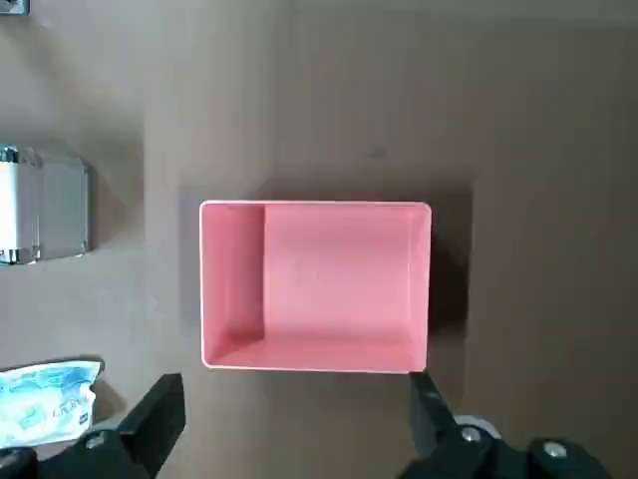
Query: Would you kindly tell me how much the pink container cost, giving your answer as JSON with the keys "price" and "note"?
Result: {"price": null, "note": "The price can't be told from the photo."}
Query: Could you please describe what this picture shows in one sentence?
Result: The picture looks down on a plain brownish-grey surface with an empty pink rectangular container in the middle, a clear and silvery object and a blue and white packet at the left, and dark gripper fingers along the bottom edge.
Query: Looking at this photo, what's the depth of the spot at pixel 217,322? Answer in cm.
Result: Around 51.5 centimetres
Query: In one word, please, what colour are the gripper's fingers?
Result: Black
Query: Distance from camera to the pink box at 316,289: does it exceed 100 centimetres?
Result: No
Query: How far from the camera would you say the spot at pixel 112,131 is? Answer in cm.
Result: Around 54.8 centimetres
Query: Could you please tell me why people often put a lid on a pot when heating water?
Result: A lid keeps heat and steam in, so the water boils sooner and less energy is used.
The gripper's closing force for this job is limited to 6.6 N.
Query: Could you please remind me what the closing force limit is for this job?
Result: The closing force is limited to 6.6 N.
